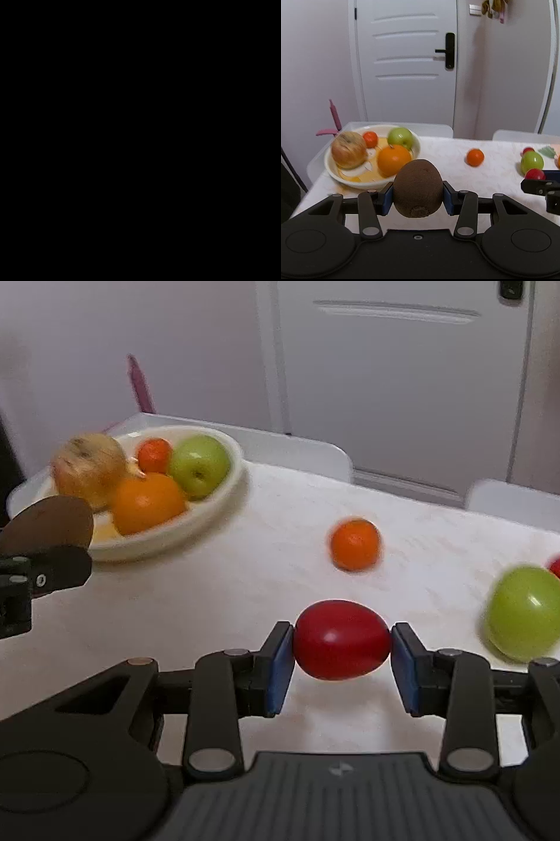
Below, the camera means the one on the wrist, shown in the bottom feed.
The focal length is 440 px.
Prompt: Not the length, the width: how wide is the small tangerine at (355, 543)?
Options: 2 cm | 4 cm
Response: 4 cm

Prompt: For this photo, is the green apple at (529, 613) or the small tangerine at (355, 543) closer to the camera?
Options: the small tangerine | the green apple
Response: the green apple

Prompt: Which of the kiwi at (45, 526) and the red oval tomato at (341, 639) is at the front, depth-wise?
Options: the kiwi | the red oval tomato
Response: the red oval tomato

